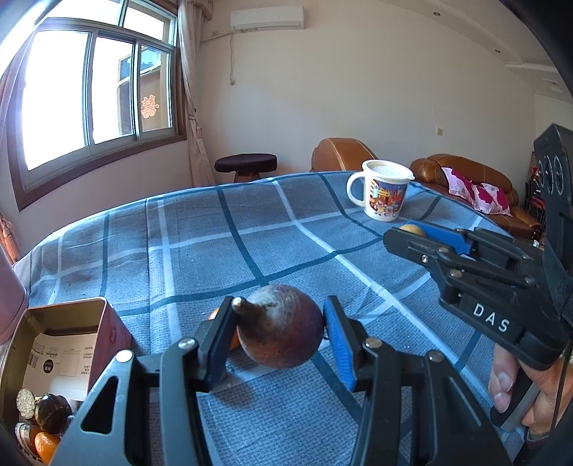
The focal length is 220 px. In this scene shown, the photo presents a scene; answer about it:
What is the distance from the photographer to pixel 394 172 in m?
0.35

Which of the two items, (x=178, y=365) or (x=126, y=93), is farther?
(x=126, y=93)

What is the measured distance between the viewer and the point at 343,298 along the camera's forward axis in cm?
21.8

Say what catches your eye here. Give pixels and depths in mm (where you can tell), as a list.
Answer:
- open red tin [64, 305]
- yellow fruit [411, 228]: 138 mm
- lidded cartoon mug [385, 193]: 344 mm
- dark red-brown round fruit [281, 326]: 101 mm
- small orange fruit [235, 343]

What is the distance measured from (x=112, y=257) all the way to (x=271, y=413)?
0.29 metres

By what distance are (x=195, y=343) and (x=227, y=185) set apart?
1.097 feet

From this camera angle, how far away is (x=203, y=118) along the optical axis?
206.7cm

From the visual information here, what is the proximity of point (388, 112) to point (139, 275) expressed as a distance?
2630 mm

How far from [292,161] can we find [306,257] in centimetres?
224.9

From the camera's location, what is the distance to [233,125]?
2.13m

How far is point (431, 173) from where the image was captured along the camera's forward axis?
1.84 metres

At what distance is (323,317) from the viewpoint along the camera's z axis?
114 mm

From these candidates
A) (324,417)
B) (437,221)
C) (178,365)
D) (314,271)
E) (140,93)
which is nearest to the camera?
(178,365)

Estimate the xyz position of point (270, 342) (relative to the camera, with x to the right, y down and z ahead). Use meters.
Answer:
(-0.005, 0.047, 0.100)

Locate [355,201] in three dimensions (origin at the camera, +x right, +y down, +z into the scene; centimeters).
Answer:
(14.5, -8.6, 40.3)

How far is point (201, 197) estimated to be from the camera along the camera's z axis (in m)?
0.34

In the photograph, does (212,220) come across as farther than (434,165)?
No

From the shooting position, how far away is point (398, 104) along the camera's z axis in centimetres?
181.6
